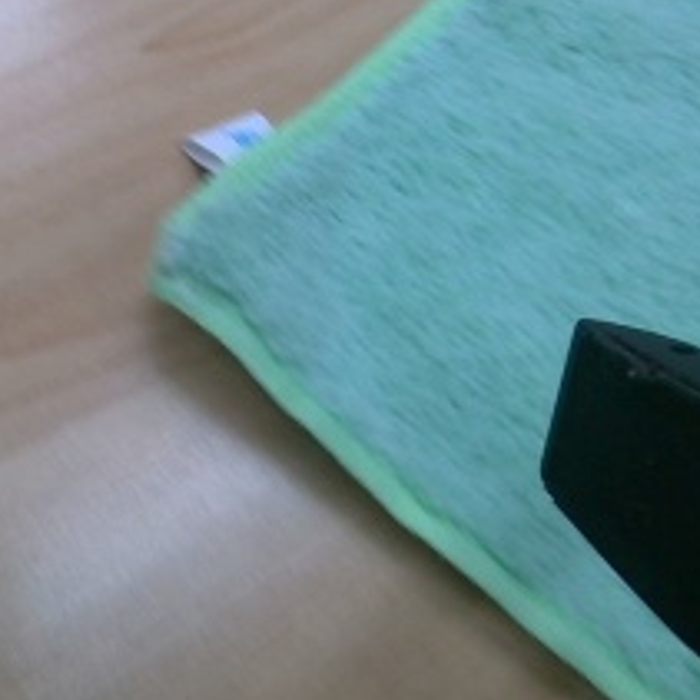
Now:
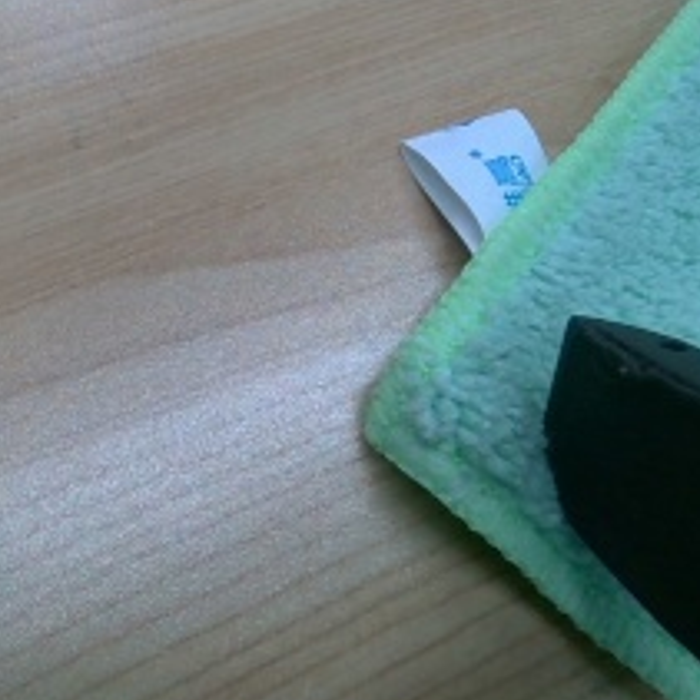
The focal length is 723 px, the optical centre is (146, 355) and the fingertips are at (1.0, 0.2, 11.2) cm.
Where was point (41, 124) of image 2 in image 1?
out of view
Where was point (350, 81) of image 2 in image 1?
[109, 201]
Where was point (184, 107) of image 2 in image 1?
out of view
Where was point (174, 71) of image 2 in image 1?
out of view
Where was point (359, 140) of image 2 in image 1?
[116, 247]
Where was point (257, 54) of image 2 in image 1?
[37, 187]
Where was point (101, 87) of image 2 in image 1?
out of view
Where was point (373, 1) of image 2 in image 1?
[128, 135]
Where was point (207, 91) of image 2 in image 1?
out of view
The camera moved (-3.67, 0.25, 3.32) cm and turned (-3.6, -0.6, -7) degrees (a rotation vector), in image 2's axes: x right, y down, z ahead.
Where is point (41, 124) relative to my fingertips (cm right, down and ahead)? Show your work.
Match in image 1: out of view, so can't triangulate
Depth: about 12.0 cm
Right of the camera = (x - centre x) * depth / focal length = (41 - 146) * 12.0 / 723 = -1.7 cm
Down from the camera = (y - centre y) * depth / focal length = (124 - 355) * 12.0 / 723 = -3.8 cm
Offset = (right, down, depth) - fingertips = (-1.7, -3.8, 12.0) - (1.0, 0.2, 11.2) = (-2.7, -4.0, 0.8) cm
Between the fingers? no
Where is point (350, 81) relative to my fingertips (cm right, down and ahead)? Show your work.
Match in image 1: (109, 201)
Lens distortion: small
Corrected for the turn = (109, 201) rotated by (3.6, 0.6, 7) degrees = (138, 150)
Disparity in x = 138 - 350 = -212 px
Pixels from centre = 138 - 146 = -8 px
Depth = (focal length * move right - pixels from centre * move ahead) / disparity = (723 * (-3.67) - (-8) * 3.32) / (-212) = (-2653.41 - (-26.56)) / (-212) = -2626.85 / (-212) = 12.4 cm
Right of the camera = (x - centre x) * depth / focal length = (350 - 146) * 12.4 / 723 = 3.5 cm
Down from the camera = (y - centre y) * depth / focal length = (81 - 355) * 12.4 / 723 = -4.7 cm
Offset = (right, down, depth) - fingertips = (3.5, -4.7, 12.4) - (1.0, 0.2, 11.2) = (2.5, -4.9, 1.2) cm
Between the fingers? no
